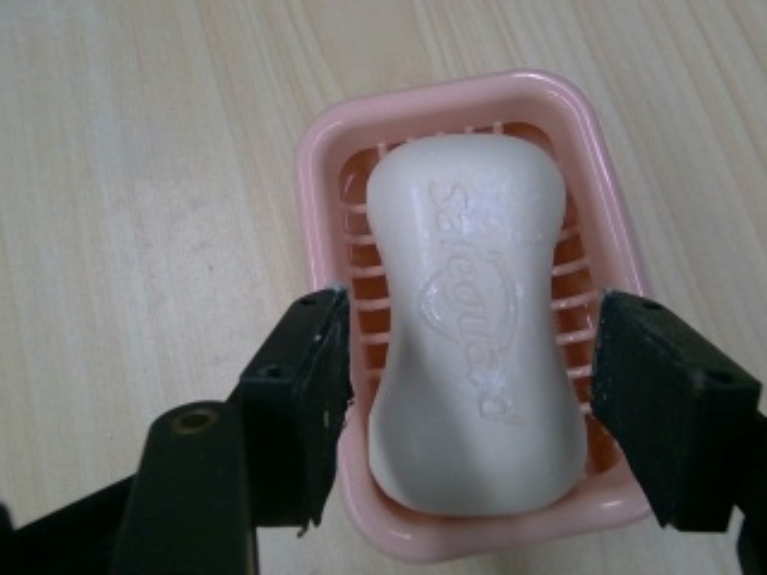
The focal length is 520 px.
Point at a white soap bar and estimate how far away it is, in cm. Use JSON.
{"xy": [475, 420], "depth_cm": 11.3}
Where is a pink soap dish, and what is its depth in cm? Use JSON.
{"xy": [521, 104], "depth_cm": 14.6}
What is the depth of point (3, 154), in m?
0.18
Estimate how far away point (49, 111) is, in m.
0.18
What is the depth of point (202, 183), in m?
0.18
